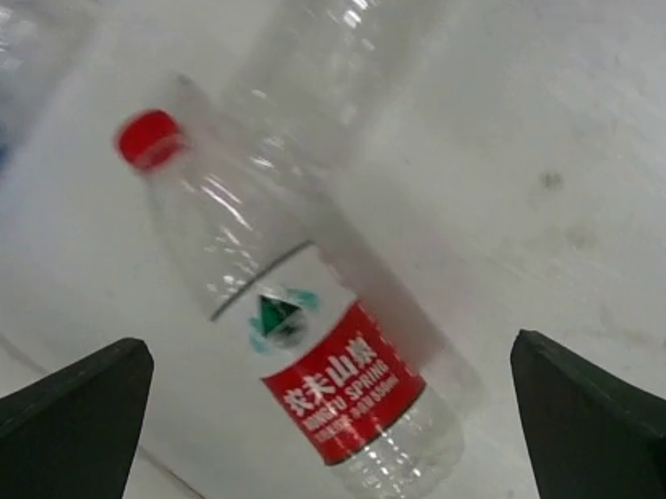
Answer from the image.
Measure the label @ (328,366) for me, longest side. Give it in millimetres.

86 mm

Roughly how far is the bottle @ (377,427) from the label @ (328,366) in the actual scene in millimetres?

35 mm

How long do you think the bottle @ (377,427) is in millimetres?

227 mm

